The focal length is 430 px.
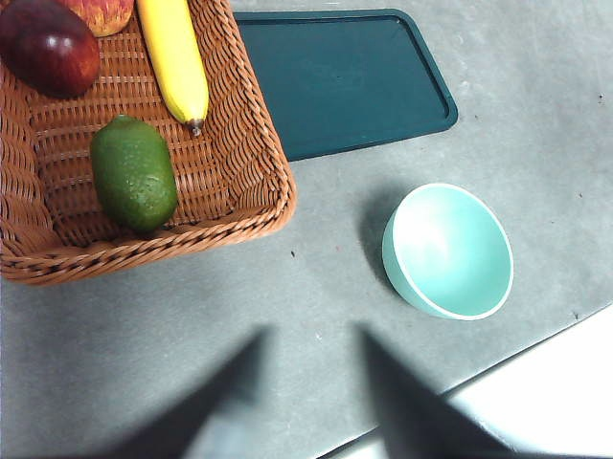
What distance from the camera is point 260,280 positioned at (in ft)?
1.147

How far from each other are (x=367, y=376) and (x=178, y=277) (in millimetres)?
259

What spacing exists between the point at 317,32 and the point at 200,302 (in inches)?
12.26

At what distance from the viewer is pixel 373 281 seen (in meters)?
0.389

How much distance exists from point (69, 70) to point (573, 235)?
0.528 metres

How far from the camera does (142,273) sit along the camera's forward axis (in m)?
0.319

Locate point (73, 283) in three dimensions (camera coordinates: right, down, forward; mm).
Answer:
(-165, 37, 300)

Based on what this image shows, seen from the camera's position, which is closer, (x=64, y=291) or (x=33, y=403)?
(x=33, y=403)

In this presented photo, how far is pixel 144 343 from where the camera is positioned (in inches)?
11.95

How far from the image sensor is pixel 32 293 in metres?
0.289

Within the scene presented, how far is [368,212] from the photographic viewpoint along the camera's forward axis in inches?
16.27

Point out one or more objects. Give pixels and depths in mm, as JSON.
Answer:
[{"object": "brown wicker basket", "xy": [259, 143], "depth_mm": 331}, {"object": "banana", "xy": [174, 57], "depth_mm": 342}, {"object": "dark flat tray", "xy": [339, 81], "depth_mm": 452}, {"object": "dark red fruit", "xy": [49, 53], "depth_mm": 289}, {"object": "avocado", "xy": [134, 172], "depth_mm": 284}]

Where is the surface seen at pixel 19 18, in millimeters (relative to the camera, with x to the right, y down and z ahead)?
(-191, -138, 281)

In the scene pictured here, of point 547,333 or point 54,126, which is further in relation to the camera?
point 547,333

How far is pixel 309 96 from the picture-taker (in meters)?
0.430

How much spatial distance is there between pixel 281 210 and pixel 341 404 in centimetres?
15.9

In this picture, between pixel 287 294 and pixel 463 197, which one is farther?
pixel 463 197

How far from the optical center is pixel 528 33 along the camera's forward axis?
0.619m
